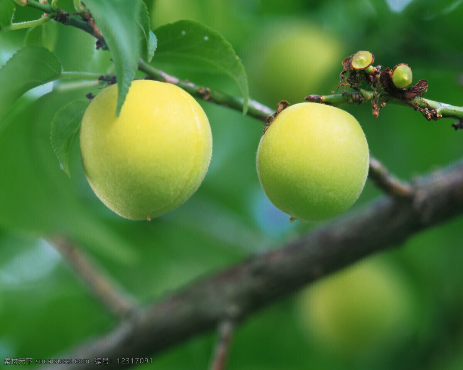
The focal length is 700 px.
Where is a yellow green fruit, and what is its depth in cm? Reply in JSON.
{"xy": [145, 149], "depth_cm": 19.6}
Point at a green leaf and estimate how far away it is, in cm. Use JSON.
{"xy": [201, 51], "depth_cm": 22.3}
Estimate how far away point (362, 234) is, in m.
0.31
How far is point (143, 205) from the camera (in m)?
0.20
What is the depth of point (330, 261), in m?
0.31
